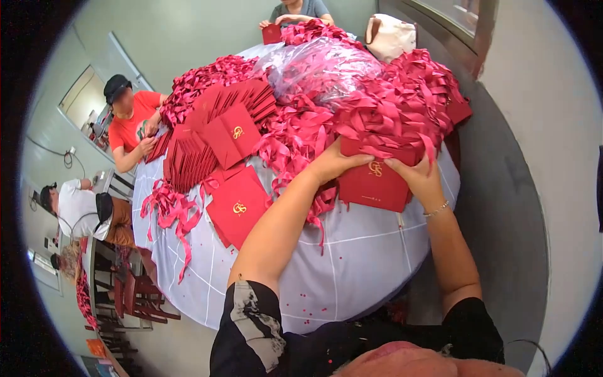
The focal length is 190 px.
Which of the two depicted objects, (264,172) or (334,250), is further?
(264,172)

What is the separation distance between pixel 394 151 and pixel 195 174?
531mm

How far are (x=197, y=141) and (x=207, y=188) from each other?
155 mm

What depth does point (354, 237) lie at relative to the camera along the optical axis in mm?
381

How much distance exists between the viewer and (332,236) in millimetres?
387

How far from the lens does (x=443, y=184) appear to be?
0.393 m

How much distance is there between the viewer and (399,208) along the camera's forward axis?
1.211 ft

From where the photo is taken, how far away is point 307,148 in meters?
0.457

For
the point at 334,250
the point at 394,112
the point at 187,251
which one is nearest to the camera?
the point at 394,112

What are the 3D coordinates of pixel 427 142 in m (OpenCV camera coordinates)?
(0.179, -0.076, 0.273)

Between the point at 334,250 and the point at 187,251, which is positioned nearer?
the point at 334,250

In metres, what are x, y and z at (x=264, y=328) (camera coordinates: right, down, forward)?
(-0.066, 0.173, 0.188)

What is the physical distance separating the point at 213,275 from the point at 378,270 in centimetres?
38.1

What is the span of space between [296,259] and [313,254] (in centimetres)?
3.8

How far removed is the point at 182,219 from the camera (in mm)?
455

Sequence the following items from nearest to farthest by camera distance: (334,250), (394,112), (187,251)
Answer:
(394,112) → (334,250) → (187,251)

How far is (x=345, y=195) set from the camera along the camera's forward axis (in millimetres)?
412

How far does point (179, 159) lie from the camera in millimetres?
473

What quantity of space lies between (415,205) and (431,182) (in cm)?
10.7

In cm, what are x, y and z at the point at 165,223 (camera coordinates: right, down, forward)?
(-48.5, 10.9, 46.5)

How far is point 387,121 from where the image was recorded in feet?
0.920

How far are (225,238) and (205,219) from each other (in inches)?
3.70
